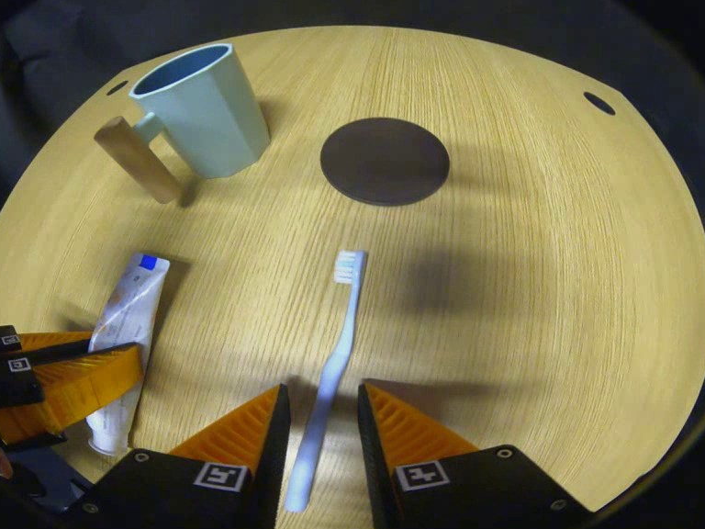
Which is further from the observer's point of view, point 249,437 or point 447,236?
point 447,236

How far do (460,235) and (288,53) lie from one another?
32.5 cm

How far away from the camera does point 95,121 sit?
0.261 metres

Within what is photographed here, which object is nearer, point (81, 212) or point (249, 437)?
point (249, 437)

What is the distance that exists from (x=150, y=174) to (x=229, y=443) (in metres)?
0.159

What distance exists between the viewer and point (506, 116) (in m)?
0.200

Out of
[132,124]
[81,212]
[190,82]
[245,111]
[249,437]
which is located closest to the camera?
[249,437]

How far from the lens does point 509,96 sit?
0.698ft

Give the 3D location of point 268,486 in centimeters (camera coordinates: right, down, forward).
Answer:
(-2.4, 8.1, 6.5)

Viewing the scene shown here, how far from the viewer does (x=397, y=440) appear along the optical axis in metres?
0.088

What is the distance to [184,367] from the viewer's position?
0.454ft

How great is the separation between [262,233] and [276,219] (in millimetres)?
13

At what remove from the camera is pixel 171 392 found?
5.19 inches

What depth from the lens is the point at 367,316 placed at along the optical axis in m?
0.146

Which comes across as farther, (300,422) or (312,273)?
(312,273)

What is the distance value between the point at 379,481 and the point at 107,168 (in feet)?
1.156

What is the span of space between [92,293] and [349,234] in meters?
0.199

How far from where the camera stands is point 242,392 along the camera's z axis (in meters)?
0.133

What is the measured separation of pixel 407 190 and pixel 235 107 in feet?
0.399

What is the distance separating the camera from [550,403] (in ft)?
0.392

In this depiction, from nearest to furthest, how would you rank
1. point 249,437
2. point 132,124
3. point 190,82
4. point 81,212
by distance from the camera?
point 249,437, point 190,82, point 81,212, point 132,124

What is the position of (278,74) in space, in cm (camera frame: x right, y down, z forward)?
(-7.1, -22.8, 24.2)

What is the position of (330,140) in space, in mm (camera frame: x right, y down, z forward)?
(-13, -100, 192)
